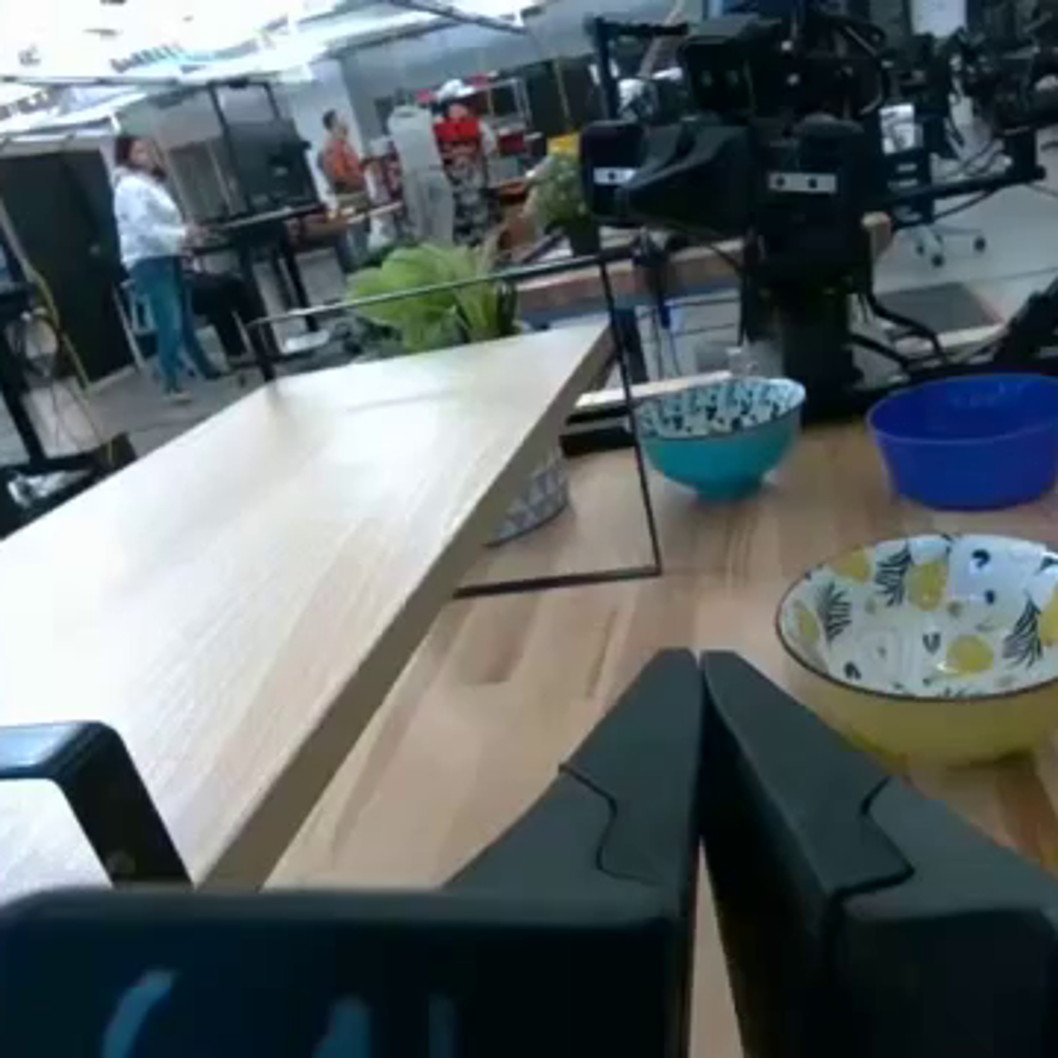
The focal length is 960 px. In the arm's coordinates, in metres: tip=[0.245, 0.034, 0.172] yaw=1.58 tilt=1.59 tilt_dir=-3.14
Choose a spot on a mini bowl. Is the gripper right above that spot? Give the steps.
Mini bowl: at (947, 633)
Going straight down, the gripper lands: below the picture
Offset right in the picture ~ 0.097 m
Offset up in the picture ~ 0.260 m
Picture right, in the arm's axes = (cos(yaw), sin(yaw)) = (cos(1.58), sin(1.58)) = (-0.009, 1.000)
Picture up, in the arm's axes = (-sin(yaw), cos(yaw)) = (-1.000, -0.009)
Move = offset right * picture right + offset up * picture up = 0.097 * (-0.009, 1.000) + 0.260 * (-1.000, -0.009) = (-0.261, 0.095) m
New position = tip + move = (0.245, 0.034) + (-0.261, 0.095) = (-0.016, 0.129) m
Length of the move = sqrt((-0.261)**2 + 0.095**2) = 0.278 m
Lined up (within 0.02 m)? 0.278 >= 0.02, so no
